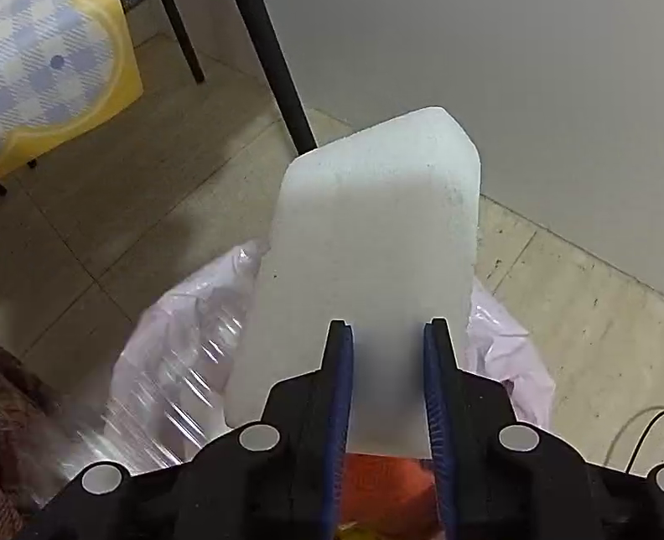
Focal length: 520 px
- farther from camera: pixel [280, 442] than pixel [562, 81]?
A: Yes B: No
- B
- how far away is pixel [407, 12] from the camera in this shot
A: 1.04 m B: 0.55 m
- B
- What distance separates pixel [381, 147] from the camera?
A: 0.15 m B: 0.31 m C: 0.08 m D: 0.64 m
- A
- Pixel [578, 268] — depth?
A: 1.30 m B: 0.63 m
- B
